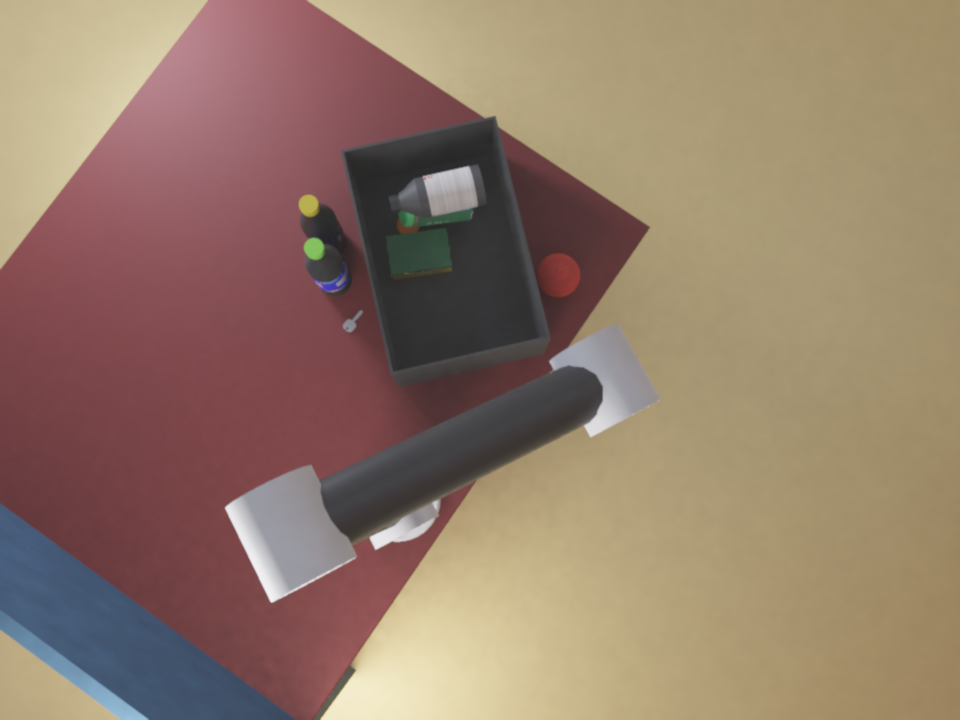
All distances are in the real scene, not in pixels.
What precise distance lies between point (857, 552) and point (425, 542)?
3.750ft

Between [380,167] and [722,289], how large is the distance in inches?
39.88

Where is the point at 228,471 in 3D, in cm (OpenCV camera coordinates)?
(-43.5, 19.3, 174.3)

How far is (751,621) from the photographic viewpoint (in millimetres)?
2305

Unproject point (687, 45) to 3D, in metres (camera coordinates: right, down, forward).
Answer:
(0.514, -0.779, 2.498)

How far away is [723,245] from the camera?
7.964 ft

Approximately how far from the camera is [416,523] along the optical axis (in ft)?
4.929

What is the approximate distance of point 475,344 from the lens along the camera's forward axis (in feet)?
5.811

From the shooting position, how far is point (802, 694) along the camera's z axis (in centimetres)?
228.3

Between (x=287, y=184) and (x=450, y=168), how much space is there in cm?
29.5

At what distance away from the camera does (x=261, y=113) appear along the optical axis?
1833mm

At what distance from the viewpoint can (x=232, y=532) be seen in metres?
1.729

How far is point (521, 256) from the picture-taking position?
172.2 cm

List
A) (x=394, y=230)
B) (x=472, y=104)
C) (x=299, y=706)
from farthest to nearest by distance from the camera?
1. (x=472, y=104)
2. (x=394, y=230)
3. (x=299, y=706)

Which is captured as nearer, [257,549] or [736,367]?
[257,549]

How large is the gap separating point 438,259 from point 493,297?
11.9 centimetres

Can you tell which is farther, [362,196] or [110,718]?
[110,718]

